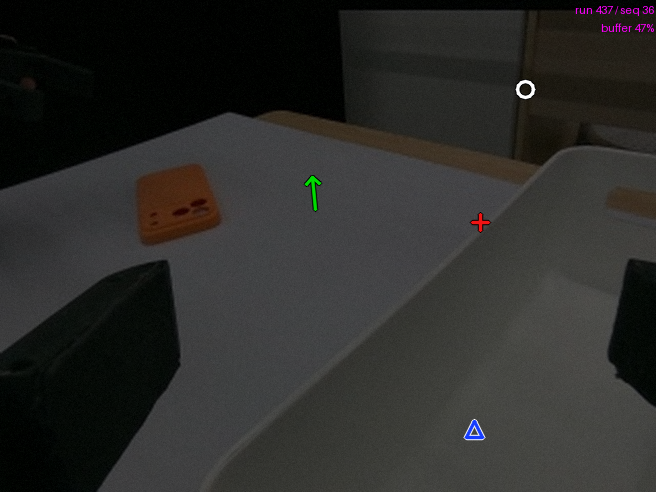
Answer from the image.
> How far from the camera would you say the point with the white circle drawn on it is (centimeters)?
About 138 cm
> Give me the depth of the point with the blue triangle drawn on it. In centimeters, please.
About 22 cm
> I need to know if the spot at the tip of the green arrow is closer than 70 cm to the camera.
Yes
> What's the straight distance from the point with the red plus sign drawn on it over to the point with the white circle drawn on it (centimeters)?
About 122 cm
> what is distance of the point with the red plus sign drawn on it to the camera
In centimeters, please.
About 38 cm
